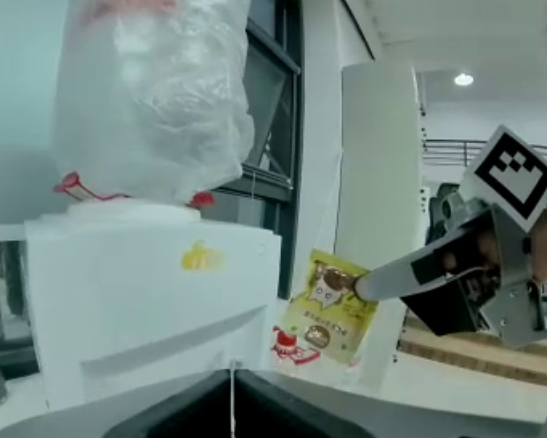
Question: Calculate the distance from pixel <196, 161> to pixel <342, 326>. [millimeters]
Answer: Roughly 234 millimeters

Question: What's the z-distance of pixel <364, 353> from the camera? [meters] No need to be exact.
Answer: Roughly 1.28 meters

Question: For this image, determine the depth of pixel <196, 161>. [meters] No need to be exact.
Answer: Roughly 0.26 meters

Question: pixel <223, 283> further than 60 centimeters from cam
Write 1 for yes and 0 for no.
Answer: 0

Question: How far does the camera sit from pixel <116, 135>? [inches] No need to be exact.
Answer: Roughly 8 inches

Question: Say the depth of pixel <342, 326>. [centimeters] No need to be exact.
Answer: Roughly 22 centimeters

